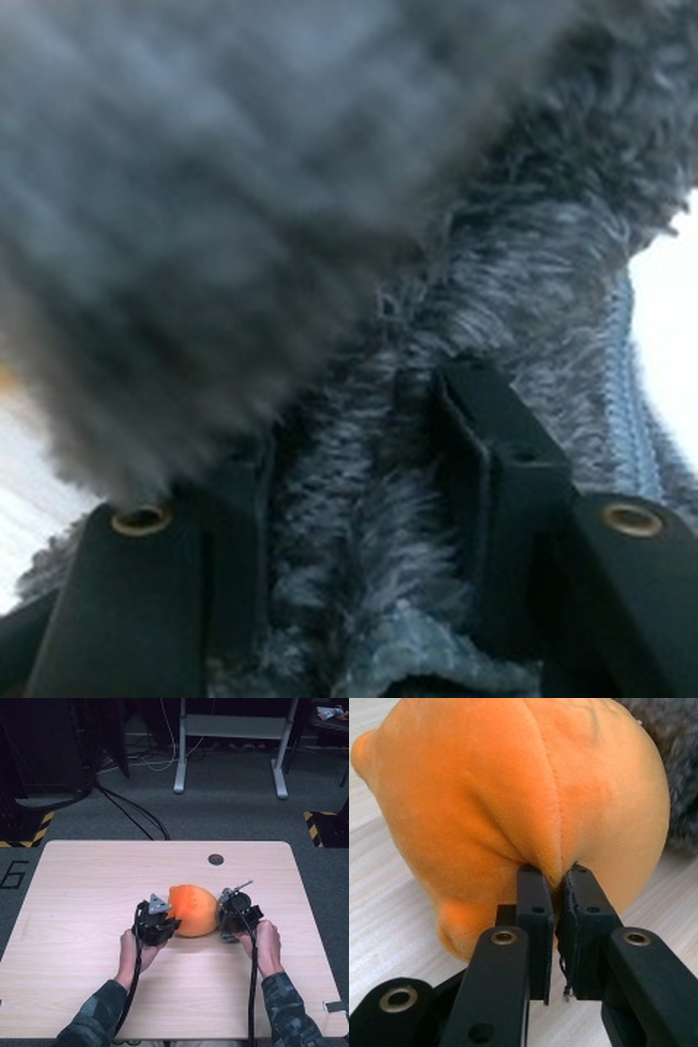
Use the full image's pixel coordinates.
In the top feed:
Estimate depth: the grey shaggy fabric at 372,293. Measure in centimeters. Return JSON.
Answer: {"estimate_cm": 9.4}
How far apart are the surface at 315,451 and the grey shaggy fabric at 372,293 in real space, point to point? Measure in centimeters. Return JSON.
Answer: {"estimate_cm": 2.2}
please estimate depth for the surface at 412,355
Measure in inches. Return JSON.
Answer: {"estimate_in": 3.8}
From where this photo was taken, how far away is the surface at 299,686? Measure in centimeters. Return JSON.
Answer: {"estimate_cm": 8.4}
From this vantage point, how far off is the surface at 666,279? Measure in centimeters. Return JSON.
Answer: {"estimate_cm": 16.1}
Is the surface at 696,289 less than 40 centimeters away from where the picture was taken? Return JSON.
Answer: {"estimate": true}
